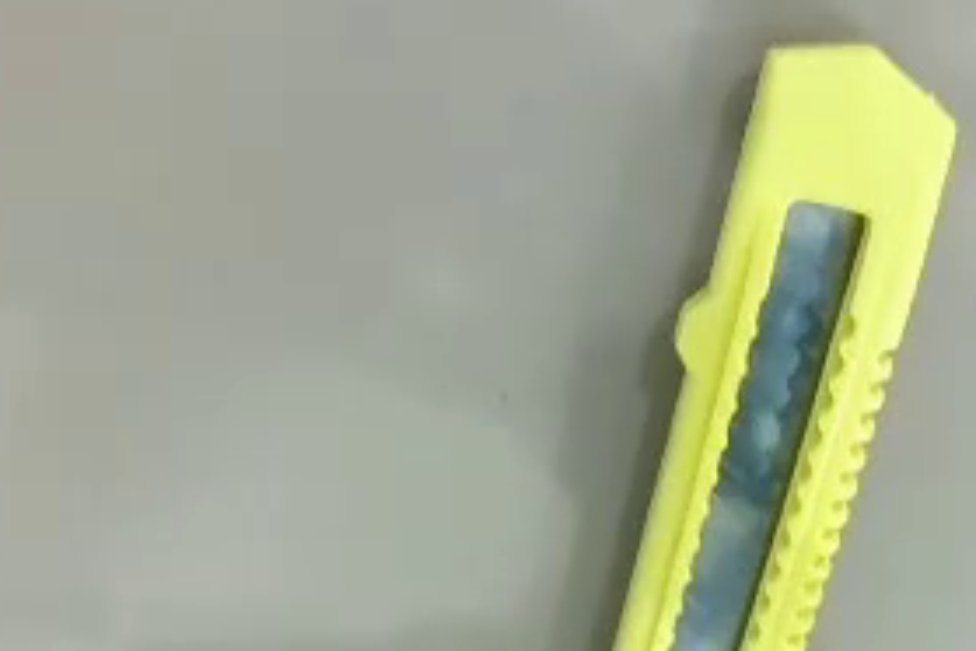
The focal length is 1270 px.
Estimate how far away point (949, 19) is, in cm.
13.2
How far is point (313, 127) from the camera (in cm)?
13.8
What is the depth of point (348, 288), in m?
0.147
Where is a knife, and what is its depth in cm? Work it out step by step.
Location: (764, 526)
Opposite edges: (651, 500), (835, 567)
Apparent size = √((835 − 651)² + (567 − 500)²) = 196 px
Real size ≈ 2.5 cm
Distance = focal length × real size ÷ apparent size = 1270 × 2.5 ÷ 196 = 16.2 cm
